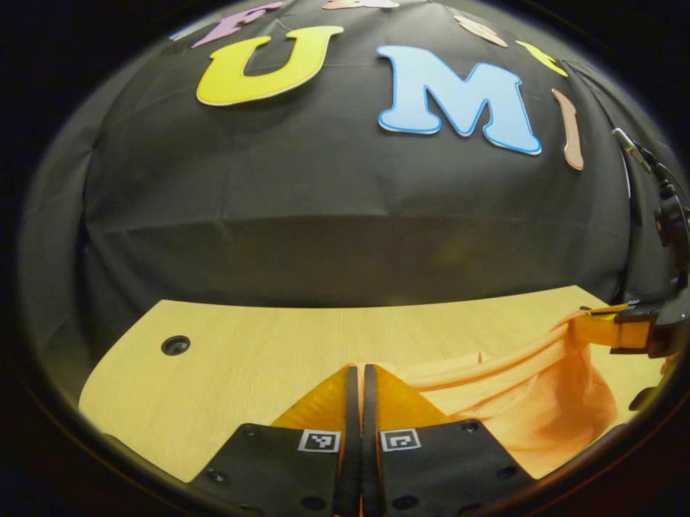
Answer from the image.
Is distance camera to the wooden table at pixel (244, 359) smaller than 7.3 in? No
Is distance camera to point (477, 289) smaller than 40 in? Yes
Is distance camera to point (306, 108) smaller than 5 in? No
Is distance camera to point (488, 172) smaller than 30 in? Yes
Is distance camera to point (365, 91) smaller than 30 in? Yes
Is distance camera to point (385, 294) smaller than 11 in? No
